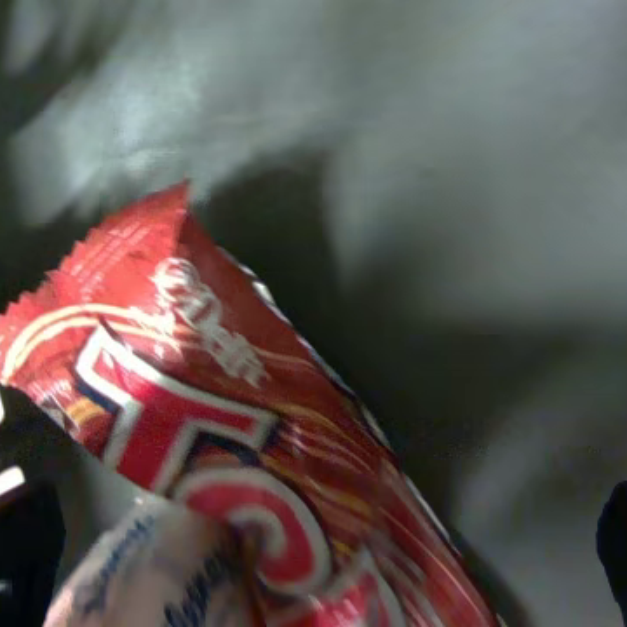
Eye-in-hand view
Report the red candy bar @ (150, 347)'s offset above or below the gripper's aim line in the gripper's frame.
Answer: Up by 2.8 centimeters
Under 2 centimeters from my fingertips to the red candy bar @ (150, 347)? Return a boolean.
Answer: False
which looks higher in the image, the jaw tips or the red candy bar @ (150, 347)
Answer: The red candy bar @ (150, 347)
